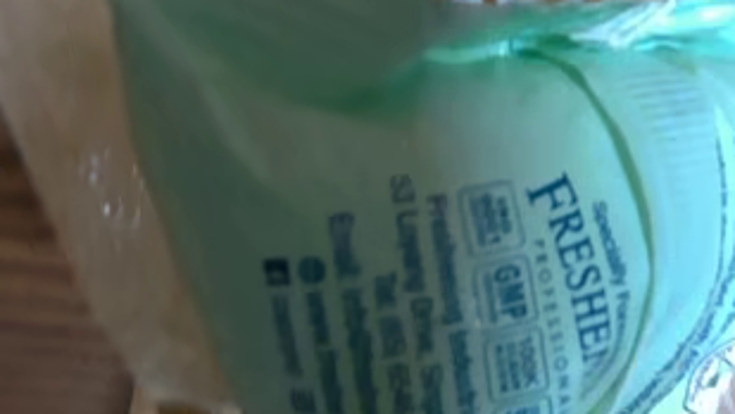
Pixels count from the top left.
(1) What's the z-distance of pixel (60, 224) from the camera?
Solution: The camera is separated from pixel (60, 224) by 12.0 centimetres.
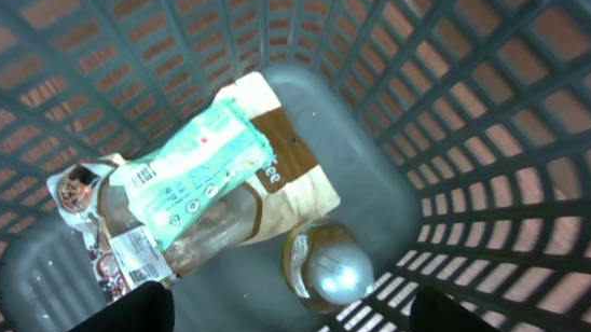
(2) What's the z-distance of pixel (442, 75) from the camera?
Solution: The camera is separated from pixel (442, 75) by 23.0 centimetres.
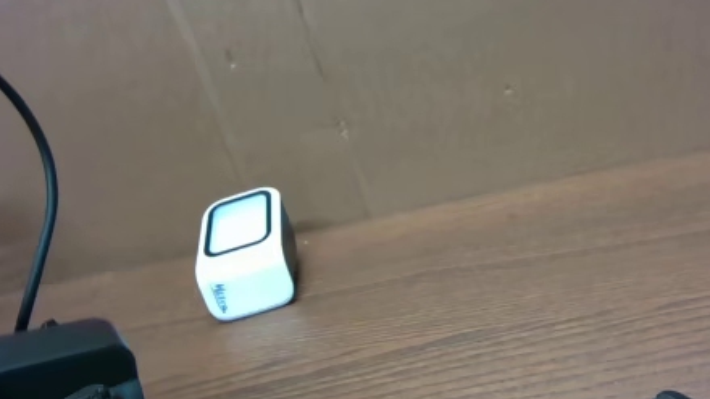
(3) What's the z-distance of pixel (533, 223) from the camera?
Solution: The camera is separated from pixel (533, 223) by 52.0 centimetres.
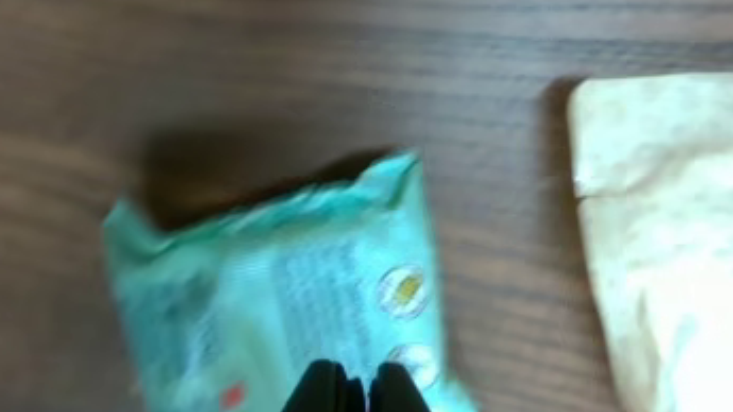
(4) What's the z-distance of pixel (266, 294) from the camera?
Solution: The camera is separated from pixel (266, 294) by 15.3 centimetres.
